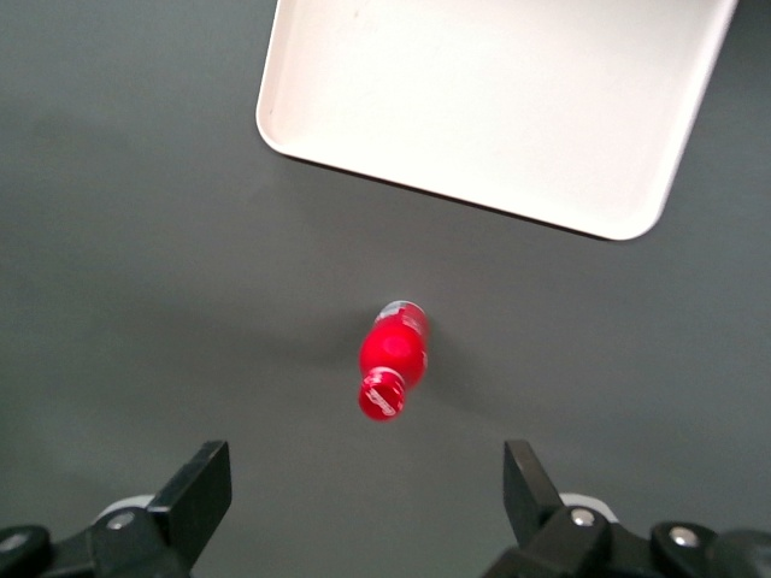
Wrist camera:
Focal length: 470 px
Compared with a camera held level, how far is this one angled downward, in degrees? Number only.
80
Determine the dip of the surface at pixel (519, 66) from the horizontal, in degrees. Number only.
0
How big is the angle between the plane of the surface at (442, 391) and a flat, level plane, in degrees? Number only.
0
